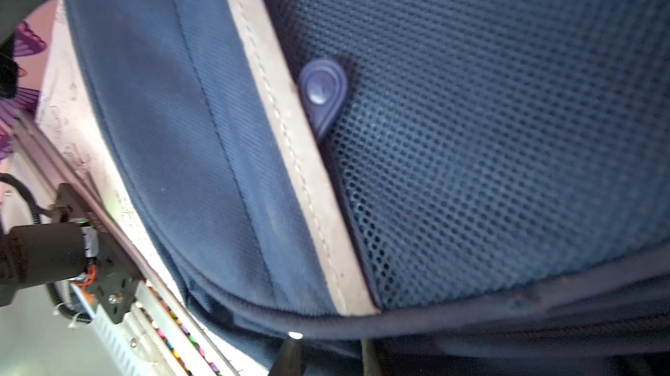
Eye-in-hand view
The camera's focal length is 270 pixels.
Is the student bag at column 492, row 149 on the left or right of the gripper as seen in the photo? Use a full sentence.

Measured against the claw, the student bag at column 492, row 149 lies right.

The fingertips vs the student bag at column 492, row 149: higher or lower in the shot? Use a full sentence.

In the shot, the fingertips appear lower than the student bag at column 492, row 149.

